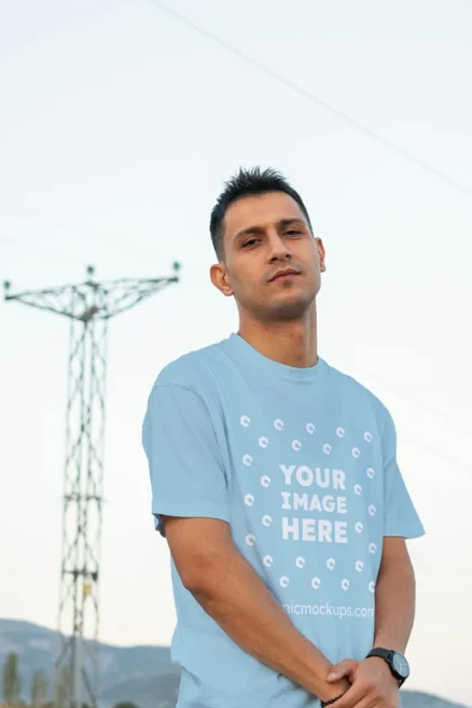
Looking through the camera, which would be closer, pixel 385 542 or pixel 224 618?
pixel 224 618

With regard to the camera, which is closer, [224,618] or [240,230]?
[224,618]

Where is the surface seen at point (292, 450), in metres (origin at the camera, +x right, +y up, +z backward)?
(0.14, -0.23, -3.01)

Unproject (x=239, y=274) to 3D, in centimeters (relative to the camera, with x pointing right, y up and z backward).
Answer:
(1, 20, -322)

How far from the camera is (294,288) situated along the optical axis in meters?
3.14

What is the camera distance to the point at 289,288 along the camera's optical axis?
3.14 metres

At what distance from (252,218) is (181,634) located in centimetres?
106

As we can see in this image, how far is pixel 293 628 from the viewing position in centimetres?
272

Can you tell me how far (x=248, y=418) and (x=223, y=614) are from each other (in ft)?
1.64

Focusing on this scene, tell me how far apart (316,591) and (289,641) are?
0.72ft

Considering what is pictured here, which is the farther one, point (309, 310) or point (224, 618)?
point (309, 310)

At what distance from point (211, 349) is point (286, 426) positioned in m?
0.28

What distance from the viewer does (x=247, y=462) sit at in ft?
9.61

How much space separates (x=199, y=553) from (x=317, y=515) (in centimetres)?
35

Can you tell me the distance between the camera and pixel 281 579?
285 cm

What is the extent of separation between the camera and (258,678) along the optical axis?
2750mm

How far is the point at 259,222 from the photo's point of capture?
3.22 meters

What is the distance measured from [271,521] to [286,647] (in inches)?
12.6

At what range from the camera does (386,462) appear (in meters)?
3.38

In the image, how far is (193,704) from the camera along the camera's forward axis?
2.78 meters

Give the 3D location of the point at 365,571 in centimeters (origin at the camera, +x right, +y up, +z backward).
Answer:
(31, -52, -301)
